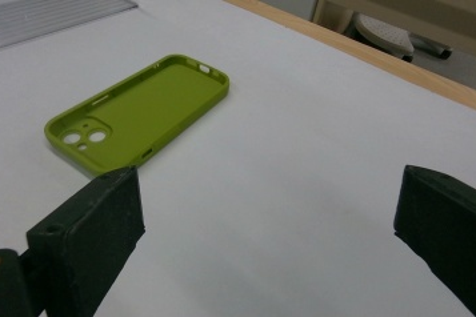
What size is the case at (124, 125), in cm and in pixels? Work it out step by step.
Actual span ≈ 15.4 cm
Opposite edges: (68, 156), (223, 72)
Apparent span = √((223 - 68)² + (156 - 72)²) = 176 px
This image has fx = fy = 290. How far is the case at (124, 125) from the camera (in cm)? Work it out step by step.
Depth = focal length × actual span / apparent span = 290 × 15.4 / 176 = 25.4 cm
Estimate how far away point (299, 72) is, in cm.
32.5
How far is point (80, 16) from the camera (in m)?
0.350
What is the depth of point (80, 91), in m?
0.260
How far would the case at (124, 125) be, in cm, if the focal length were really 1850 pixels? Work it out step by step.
Depth = focal length × actual span / apparent span = 1850 × 15.4 / 176 = 161.9 cm
